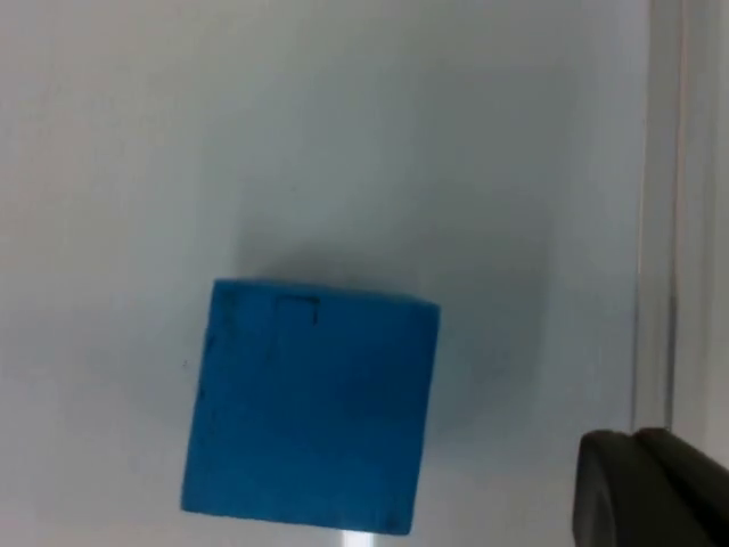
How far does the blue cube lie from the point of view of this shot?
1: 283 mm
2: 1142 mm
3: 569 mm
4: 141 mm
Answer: 4
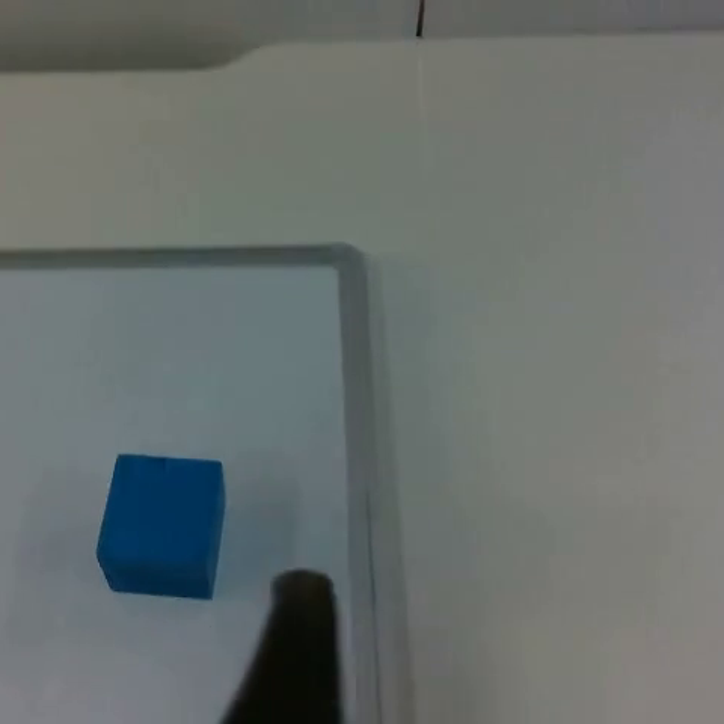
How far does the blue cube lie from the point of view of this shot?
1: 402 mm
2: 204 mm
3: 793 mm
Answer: 1
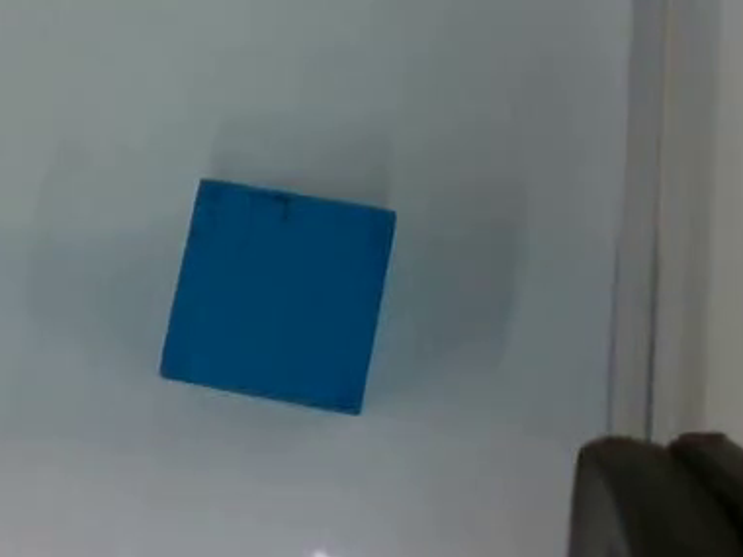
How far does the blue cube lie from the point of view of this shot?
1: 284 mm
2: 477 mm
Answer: 1
